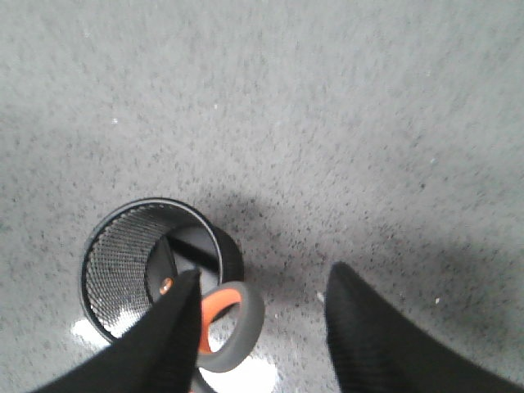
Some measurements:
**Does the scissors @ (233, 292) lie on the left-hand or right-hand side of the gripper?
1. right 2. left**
2

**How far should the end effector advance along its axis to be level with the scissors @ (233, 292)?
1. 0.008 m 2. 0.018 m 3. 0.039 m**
3

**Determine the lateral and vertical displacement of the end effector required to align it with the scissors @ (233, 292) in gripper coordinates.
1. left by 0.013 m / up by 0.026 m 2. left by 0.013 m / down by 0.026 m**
2

